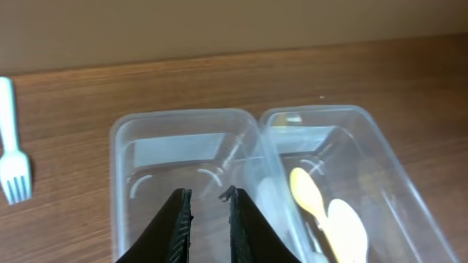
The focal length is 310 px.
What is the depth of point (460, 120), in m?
0.513
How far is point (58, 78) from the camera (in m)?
0.388
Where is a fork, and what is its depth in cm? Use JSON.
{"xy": [13, 172], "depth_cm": 30.2}
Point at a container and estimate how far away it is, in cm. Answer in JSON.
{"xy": [198, 150], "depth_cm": 32.7}
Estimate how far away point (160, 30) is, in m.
0.401
